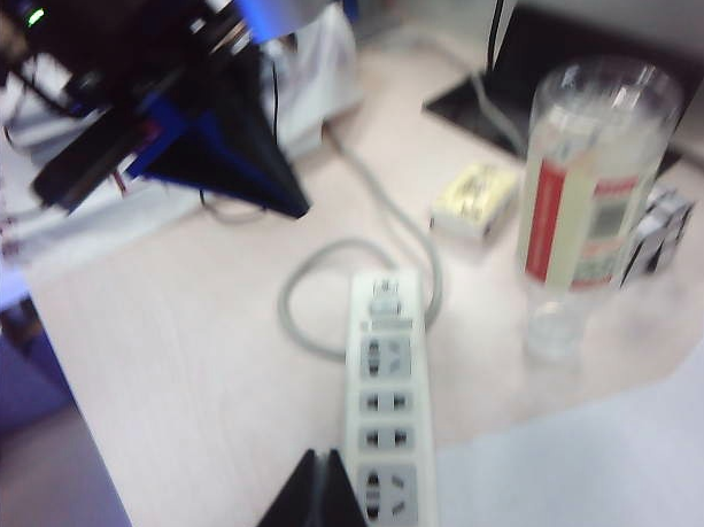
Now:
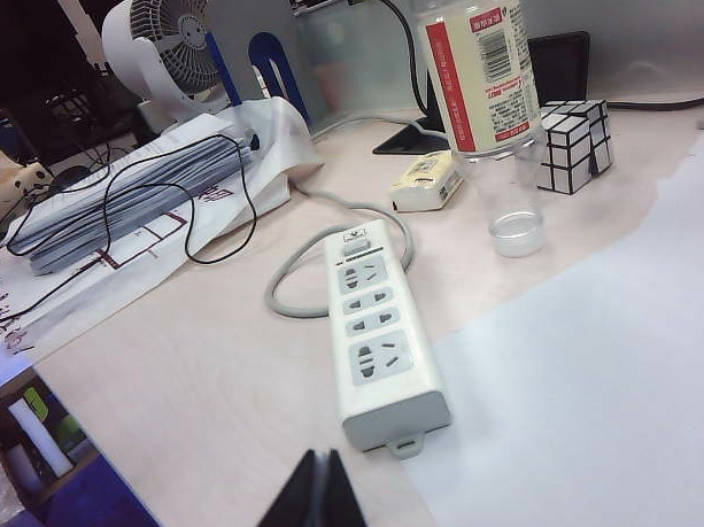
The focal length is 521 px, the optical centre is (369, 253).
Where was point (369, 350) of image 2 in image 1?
[377, 481]
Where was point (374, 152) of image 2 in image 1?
[424, 108]
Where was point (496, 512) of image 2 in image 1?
out of view
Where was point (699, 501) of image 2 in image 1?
out of view
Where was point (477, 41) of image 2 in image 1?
[594, 206]
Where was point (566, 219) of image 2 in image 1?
[605, 326]
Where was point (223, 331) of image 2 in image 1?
[230, 331]
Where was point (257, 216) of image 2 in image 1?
hidden
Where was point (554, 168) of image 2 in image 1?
hidden
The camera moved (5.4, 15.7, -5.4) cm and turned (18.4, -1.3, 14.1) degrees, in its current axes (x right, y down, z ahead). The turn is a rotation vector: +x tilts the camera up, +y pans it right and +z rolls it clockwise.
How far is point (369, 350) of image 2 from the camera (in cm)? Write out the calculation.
Match in image 1: (377, 481)
Lens distortion: small
Corrected for the turn = (377, 481) rotated by (-18.4, 1.3, -14.1) degrees = (484, 708)
Parallax in y = 708 - 350 = 358 px
Pixels from centre = 708 - 253 = 455 px
Depth = (focal length * move down - pixels from centre * move ahead) / parallax = (521 * 15.7 - 455 * (-5.4)) / 358 = (8179.7 - (-2457)) / 358 = 10636.7 / 358 = 29.7 cm
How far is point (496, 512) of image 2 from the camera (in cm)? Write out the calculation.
Match in image 1: out of view, so can't triangulate
Depth by eye: about 23.5 cm
